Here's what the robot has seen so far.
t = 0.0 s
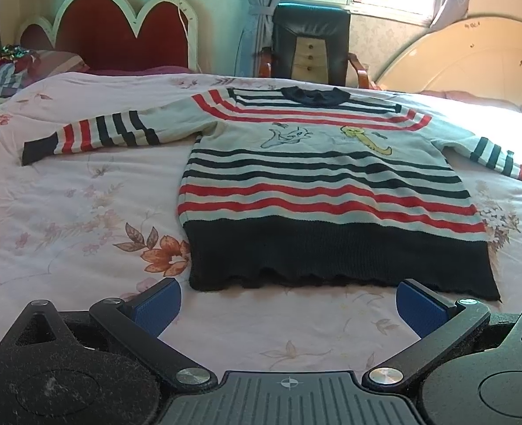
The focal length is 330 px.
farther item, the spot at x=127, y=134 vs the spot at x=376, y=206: spot at x=127, y=134
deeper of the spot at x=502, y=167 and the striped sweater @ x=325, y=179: spot at x=502, y=167
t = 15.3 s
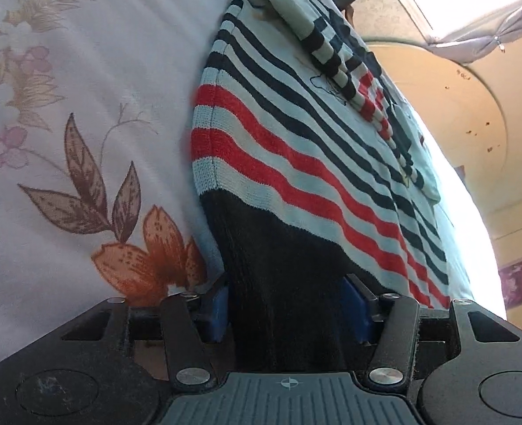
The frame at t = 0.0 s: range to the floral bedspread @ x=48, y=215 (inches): 15.3
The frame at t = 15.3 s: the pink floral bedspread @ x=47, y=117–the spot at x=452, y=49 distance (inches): 84.5
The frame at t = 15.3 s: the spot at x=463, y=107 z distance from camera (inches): 75.0
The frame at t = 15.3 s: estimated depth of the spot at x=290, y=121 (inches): 8.2
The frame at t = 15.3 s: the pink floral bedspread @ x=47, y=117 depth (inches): 3.6
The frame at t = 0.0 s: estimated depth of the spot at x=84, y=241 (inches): 14.0
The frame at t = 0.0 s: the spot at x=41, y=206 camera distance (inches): 15.8
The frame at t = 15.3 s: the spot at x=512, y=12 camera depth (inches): 50.8
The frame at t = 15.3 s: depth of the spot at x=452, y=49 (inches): 62.0
